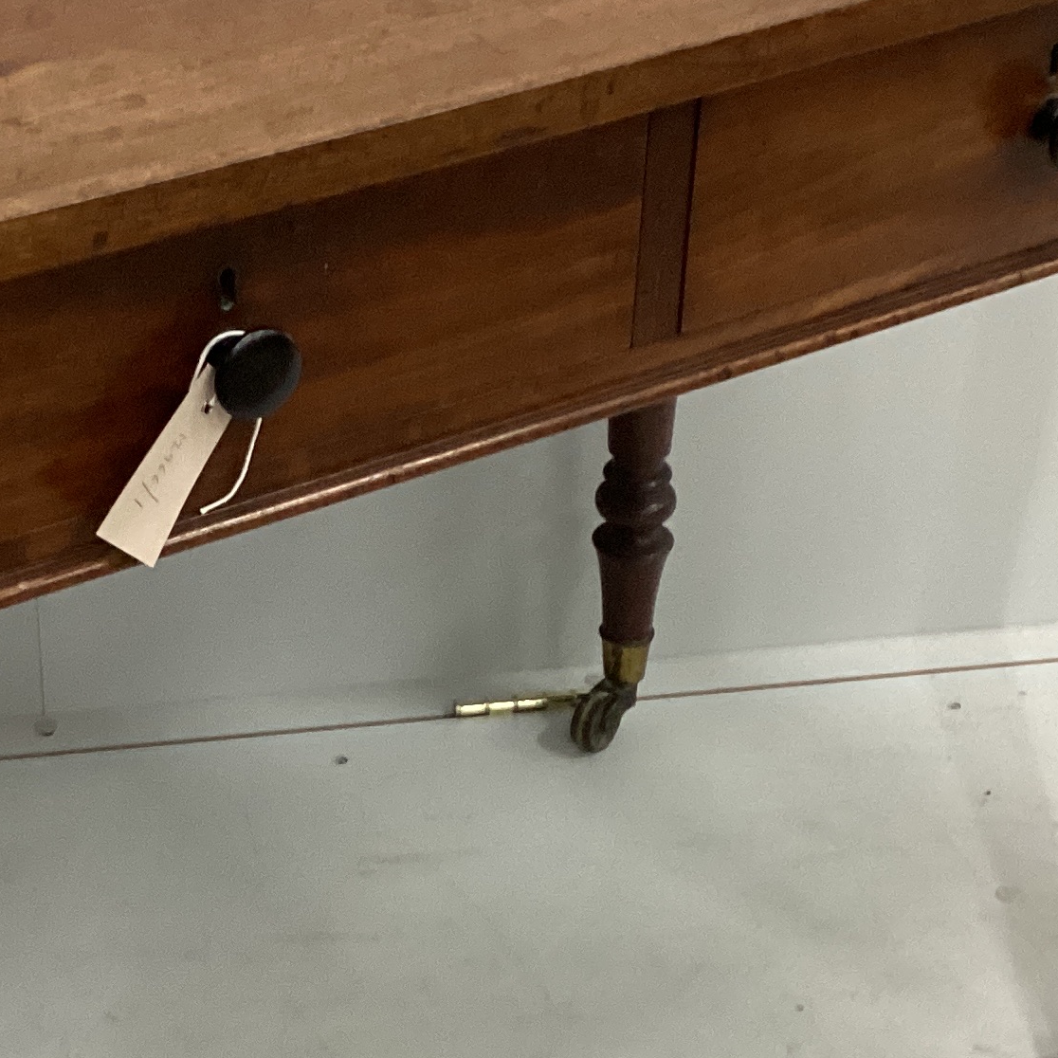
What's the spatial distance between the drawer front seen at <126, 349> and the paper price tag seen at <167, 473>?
I get 0.05 m.
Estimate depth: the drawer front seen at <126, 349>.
The depth is 1.54 m.
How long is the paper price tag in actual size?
Around 0.08 m, longest side.
